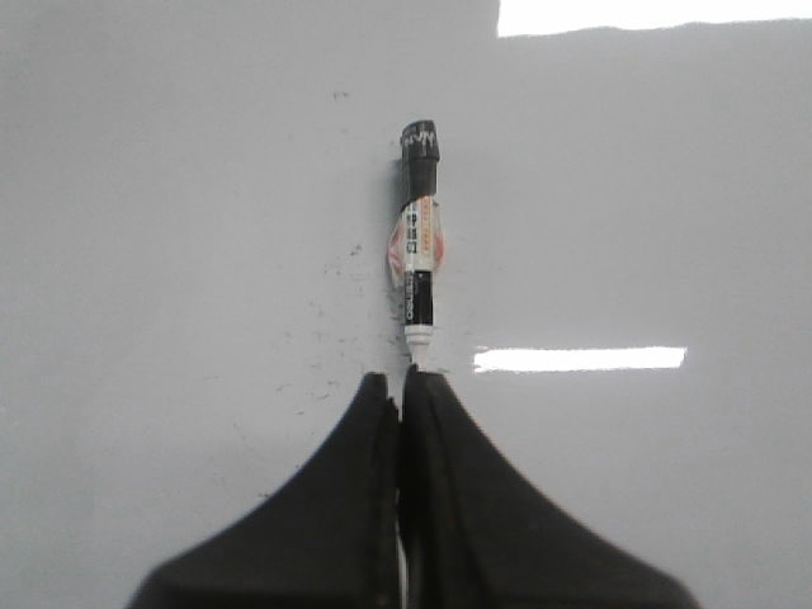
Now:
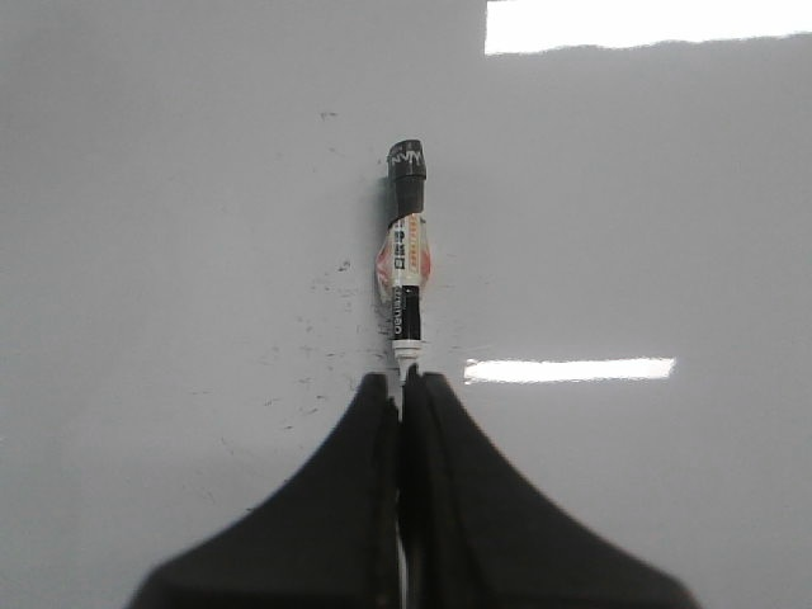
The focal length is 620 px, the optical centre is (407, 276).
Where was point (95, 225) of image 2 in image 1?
[104, 207]
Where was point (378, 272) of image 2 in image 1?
[390, 256]
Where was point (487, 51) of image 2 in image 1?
[501, 33]
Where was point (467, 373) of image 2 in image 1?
[478, 360]
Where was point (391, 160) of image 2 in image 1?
[404, 141]
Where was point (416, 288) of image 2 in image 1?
[429, 273]
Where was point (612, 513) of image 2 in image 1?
[621, 500]
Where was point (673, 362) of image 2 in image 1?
[685, 351]
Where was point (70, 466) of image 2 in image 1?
[81, 449]
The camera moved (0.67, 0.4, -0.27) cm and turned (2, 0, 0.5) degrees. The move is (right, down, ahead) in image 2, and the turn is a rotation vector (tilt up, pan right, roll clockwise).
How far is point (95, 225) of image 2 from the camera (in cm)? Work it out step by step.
Same point in image 1: (104, 207)
Lens distortion: small
Corrected for the turn = (104, 207) rotated by (-2, 0, -0.5) degrees = (104, 231)
Shift in x = 104 - 95 = 9 px, too small to triangulate
Depth by eye ≈ 35.5 cm
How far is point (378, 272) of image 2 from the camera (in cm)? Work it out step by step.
Same point in image 1: (390, 256)
Lens distortion: small
Corrected for the turn = (390, 256) rotated by (-2, 0, -0.5) degrees = (390, 278)
Shift in x = 390 - 378 = 12 px
Pixels from centre = 390 - 407 = -17 px
Depth = (focal length · move right - pixels from centre · move ahead) / shift = (620 · 0.67 - (-17) · (-0.27)) / 12 = (415.4 - 4.59) / 12 = 410.81 / 12 = 34.2 cm
